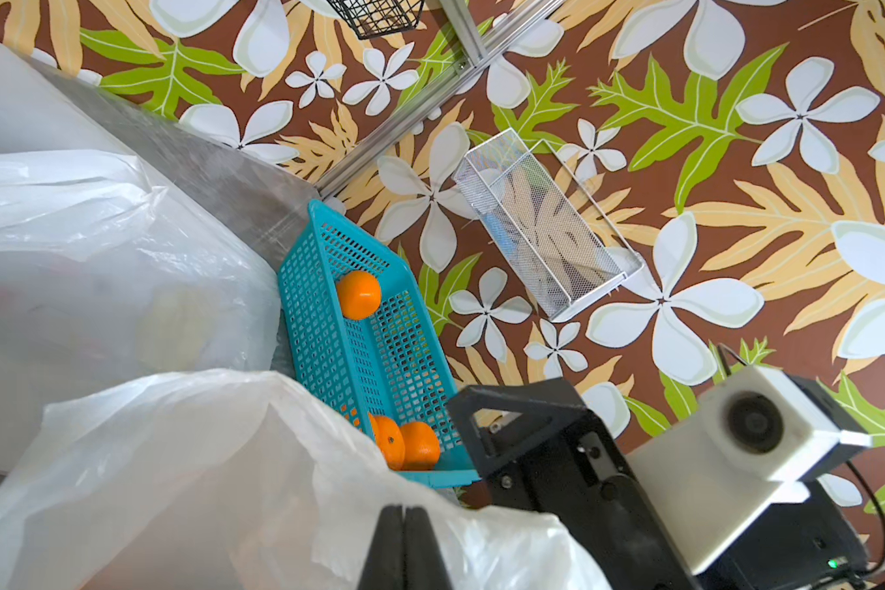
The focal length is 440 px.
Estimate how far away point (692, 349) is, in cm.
63.6
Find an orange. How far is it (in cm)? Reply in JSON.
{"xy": [358, 287], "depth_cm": 66.4}
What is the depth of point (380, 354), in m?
0.727
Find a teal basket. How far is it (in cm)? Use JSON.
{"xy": [371, 366], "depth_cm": 69.3}
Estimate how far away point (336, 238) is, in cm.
63.7
